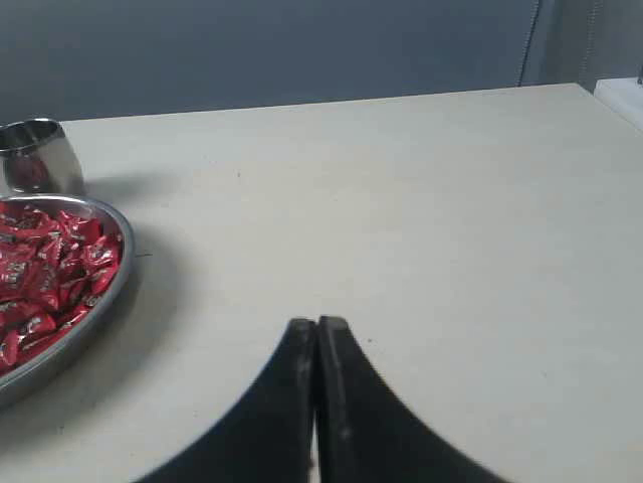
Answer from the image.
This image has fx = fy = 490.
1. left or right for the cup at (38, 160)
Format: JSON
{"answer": "left"}
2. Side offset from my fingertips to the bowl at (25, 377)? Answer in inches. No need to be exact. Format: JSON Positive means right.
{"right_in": -7}
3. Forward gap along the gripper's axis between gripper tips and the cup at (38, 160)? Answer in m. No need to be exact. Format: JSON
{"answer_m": 0.34}
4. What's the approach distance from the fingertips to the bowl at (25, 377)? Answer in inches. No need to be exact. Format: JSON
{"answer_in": 5}
